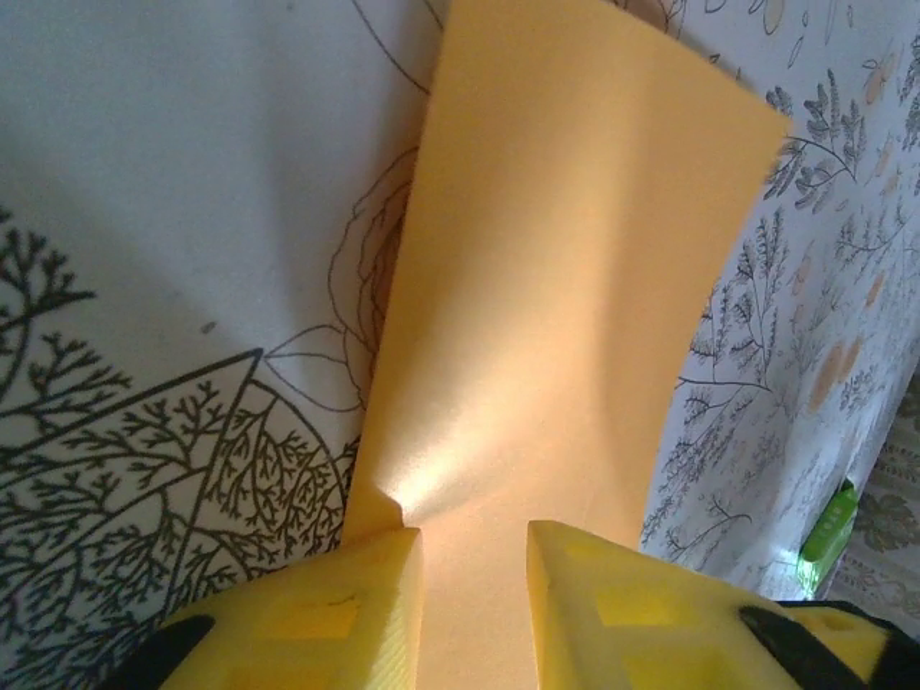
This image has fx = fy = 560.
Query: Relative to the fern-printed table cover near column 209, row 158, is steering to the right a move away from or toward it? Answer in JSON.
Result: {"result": "away from"}
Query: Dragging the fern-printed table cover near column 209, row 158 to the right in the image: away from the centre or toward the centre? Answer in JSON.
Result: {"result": "toward the centre"}
